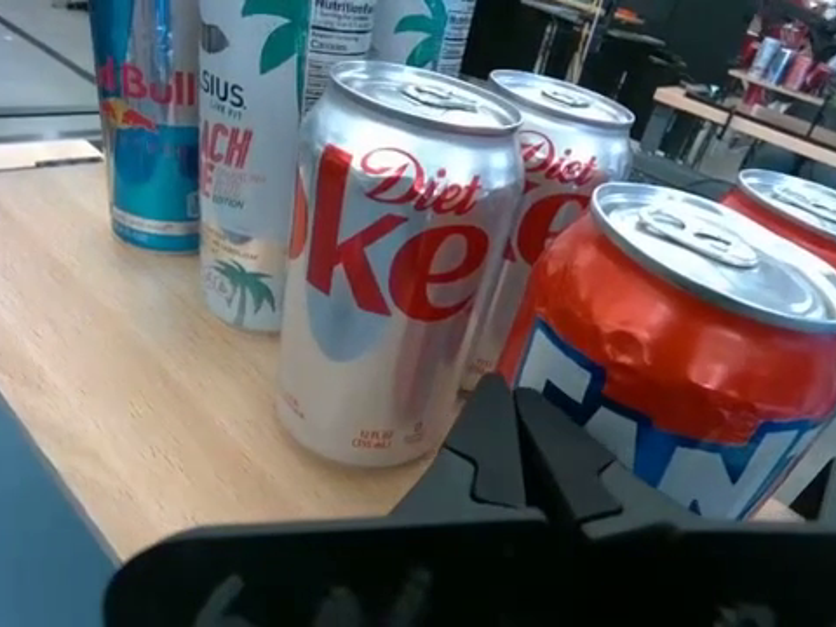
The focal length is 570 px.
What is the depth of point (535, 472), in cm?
8.4
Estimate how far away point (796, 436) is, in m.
0.097
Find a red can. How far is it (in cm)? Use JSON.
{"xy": [709, 356], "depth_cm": 8.9}
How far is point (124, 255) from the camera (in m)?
0.263
